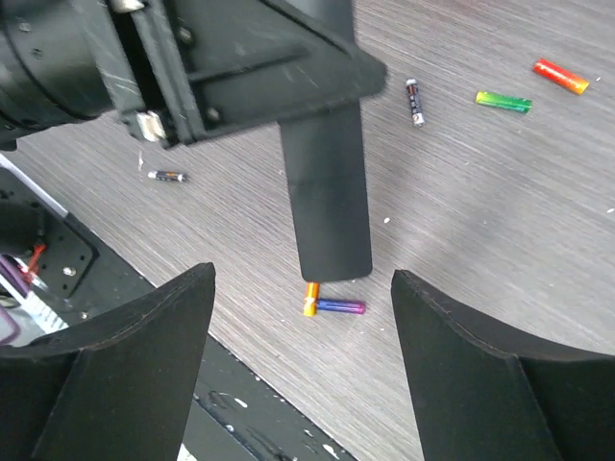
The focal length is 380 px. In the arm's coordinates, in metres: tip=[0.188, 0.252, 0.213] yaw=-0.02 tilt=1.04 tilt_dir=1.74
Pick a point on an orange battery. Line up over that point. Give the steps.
Orange battery: at (548, 69)
Going straight down, the gripper lands at: (330, 276)
Offset right in the picture ≈ 0.148 m
Offset up in the picture ≈ 0.169 m
Picture right, in the arm's axes = (cos(yaw), sin(yaw)) = (cos(-0.02), sin(-0.02)) = (1.000, -0.020)
Picture up, in the arm's axes = (-sin(yaw), cos(yaw)) = (0.020, 1.000)
Move = offset right × picture right + offset up × picture up = 0.148 × (1.000, -0.020) + 0.169 × (0.020, 1.000) = (0.151, 0.166) m
Goal = tip + move = (0.188, 0.252) + (0.151, 0.166) = (0.339, 0.418) m
Distance to move = √(0.151² + 0.166²) = 0.224 m
Lined up to begin with (within 0.02 m)? 0.224 ≥ 0.02, so no
